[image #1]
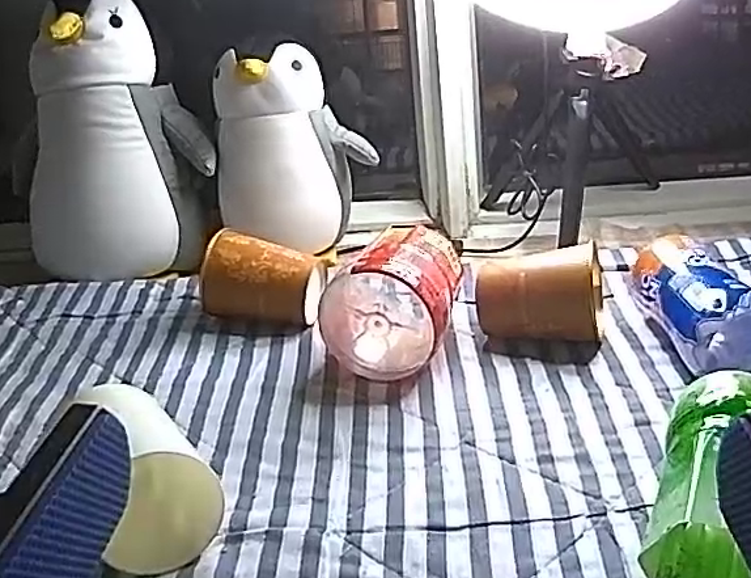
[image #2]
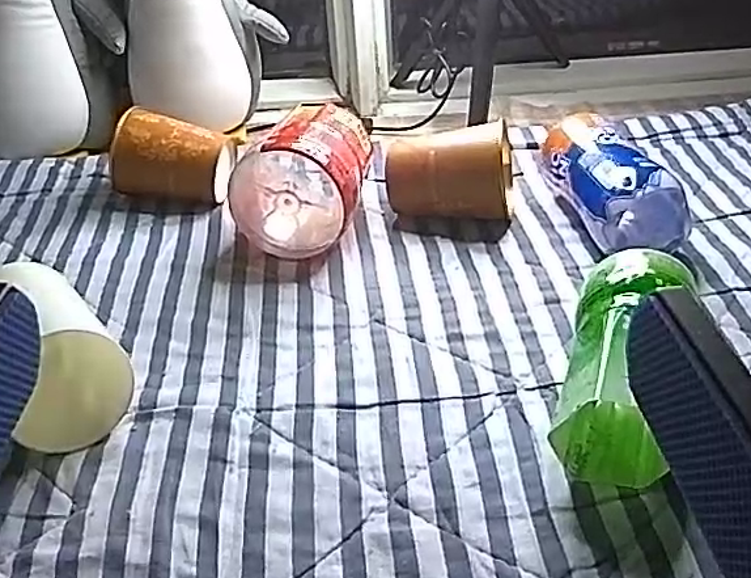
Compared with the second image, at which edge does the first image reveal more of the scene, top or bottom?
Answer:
top
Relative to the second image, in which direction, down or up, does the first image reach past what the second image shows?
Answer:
up
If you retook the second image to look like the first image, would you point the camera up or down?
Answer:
up
